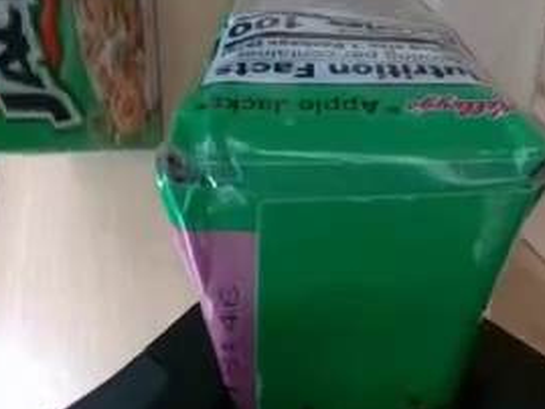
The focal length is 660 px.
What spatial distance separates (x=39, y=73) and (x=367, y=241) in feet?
0.472

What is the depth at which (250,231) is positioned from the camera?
63mm

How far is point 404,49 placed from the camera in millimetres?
83

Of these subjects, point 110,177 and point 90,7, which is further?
point 110,177

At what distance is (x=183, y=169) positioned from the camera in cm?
6.1

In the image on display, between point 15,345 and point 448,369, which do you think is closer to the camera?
point 448,369

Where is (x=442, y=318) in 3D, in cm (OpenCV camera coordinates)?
(1.7, 1.1, 6.5)

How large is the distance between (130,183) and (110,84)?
0.044m

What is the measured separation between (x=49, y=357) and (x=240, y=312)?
0.218 metres

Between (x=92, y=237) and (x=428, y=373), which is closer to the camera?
(x=428, y=373)

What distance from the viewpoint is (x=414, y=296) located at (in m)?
0.064

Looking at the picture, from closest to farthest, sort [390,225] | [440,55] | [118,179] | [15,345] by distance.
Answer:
[390,225] < [440,55] < [118,179] < [15,345]

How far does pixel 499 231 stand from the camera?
0.061 metres

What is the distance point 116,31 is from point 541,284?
0.783 feet

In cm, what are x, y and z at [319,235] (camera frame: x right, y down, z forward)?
(0.4, 0.3, 6.2)

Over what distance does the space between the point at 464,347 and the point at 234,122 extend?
3.3 cm

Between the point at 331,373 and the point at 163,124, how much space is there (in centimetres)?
18.4

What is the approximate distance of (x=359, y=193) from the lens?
0.197 feet

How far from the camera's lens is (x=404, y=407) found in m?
0.070

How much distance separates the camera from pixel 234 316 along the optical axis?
6.7 centimetres

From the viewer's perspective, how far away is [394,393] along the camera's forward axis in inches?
2.72

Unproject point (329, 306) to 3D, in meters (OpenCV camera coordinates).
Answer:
(0.006, 0.010, 0.066)

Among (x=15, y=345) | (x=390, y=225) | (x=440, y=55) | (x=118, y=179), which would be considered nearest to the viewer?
(x=390, y=225)
